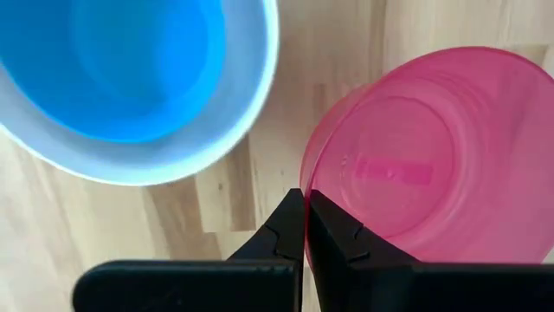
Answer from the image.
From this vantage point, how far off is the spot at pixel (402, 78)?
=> 5.0 in.
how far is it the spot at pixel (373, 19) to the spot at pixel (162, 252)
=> 9.8 in.
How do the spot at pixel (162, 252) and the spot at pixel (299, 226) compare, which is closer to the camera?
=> The spot at pixel (299, 226).
